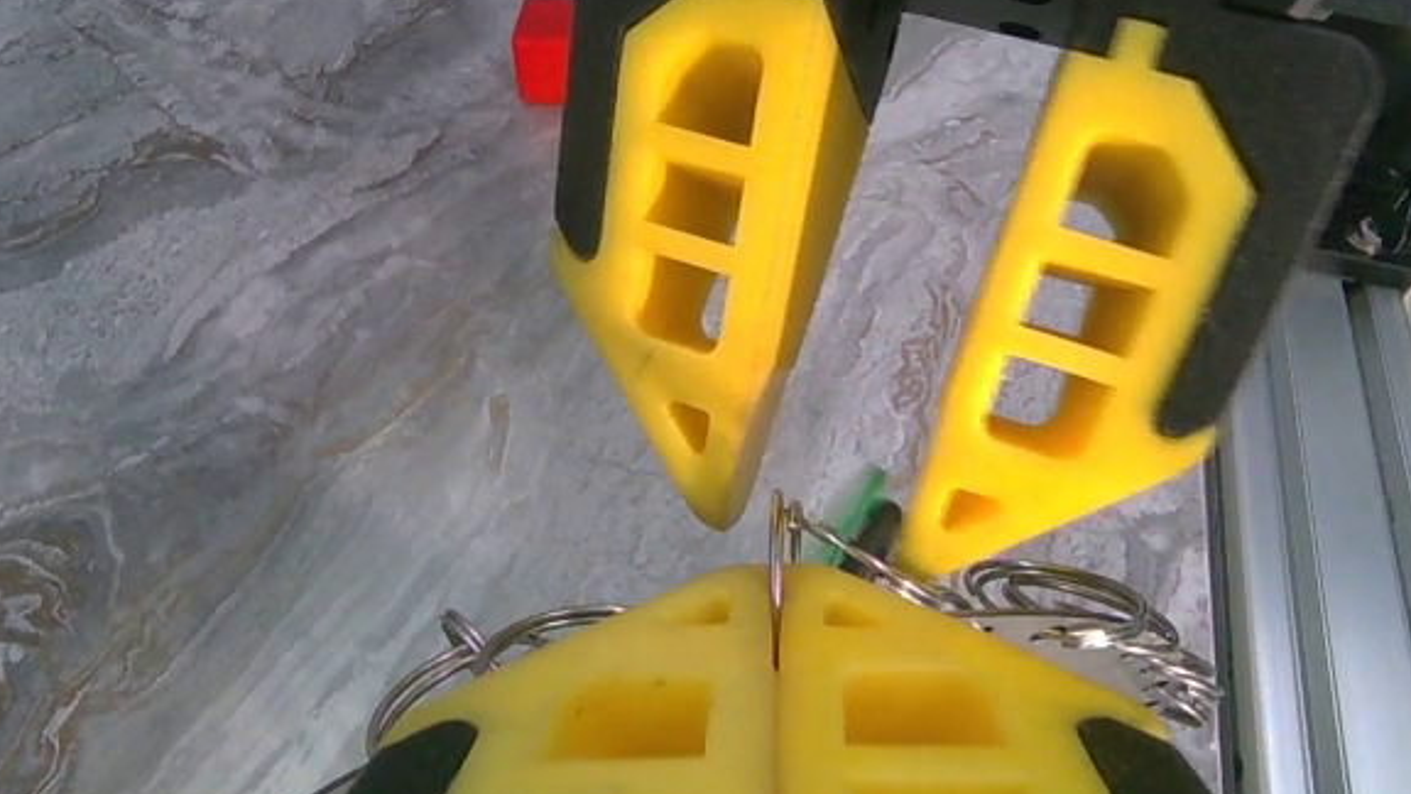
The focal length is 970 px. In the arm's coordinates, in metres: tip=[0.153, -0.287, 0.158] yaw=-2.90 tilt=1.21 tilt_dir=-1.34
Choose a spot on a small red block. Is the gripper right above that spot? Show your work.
Small red block: at (547, 45)
Going straight down, the gripper lands: below the picture
Gap right in the picture ≈ -0.076 m
Gap up in the picture ≈ 0.256 m
Picture right, in the arm's axes = (cos(yaw), sin(yaw)) = (cos(-2.90), sin(-2.90)) = (-0.971, -0.239)
Picture up, in the arm's axes = (-sin(yaw), cos(yaw)) = (0.239, -0.971)
Move = gap right * picture right + gap up * picture up = -0.076 * (-0.971, -0.239) + 0.256 * (0.239, -0.971) = (0.135, -0.230) m
Target = tip + move = (0.153, -0.287) + (0.135, -0.230) = (0.288, -0.517) m
Length of the move = sqrt(0.135^2 + (-0.230)^2) = 0.267 m
Lined up (within 0.02 m)? 0.267 >= 0.02, so no
